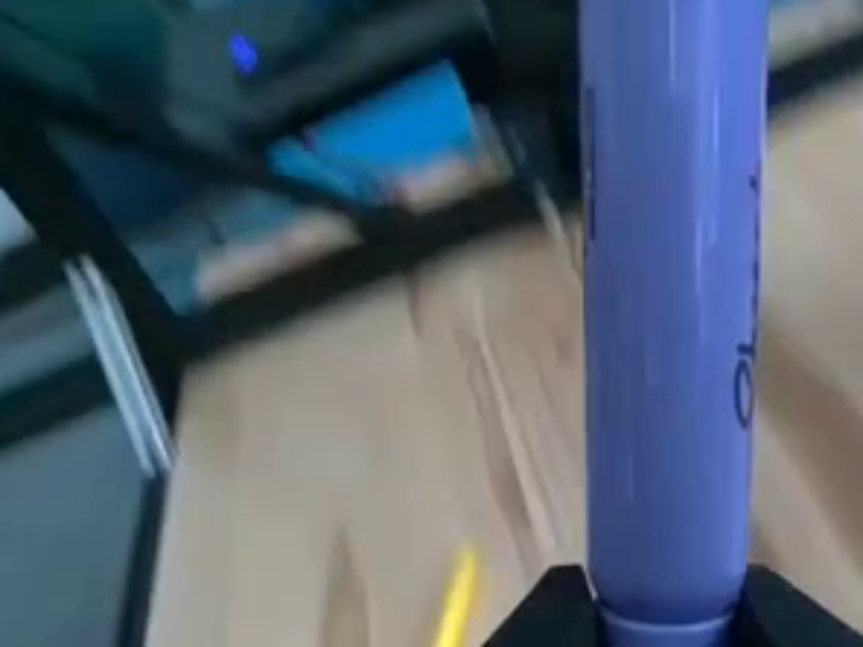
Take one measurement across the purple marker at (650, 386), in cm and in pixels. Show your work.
True size ≈ 1.6 cm
Edge pixels: (587, 386), (753, 386)
Apparent size = 753 − 587 = 166 px
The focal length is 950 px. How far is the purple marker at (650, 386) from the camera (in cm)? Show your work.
Depth = focal length × true size ÷ apparent size = 950 × 1.6 ÷ 166 = 9.2 cm
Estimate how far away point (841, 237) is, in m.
0.59
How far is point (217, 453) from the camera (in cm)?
64.2
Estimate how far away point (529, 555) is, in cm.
48.2
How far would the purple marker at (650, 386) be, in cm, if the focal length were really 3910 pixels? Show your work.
Depth = focal length × true size ÷ apparent size = 3910 × 1.6 ÷ 166 = 37.7 cm
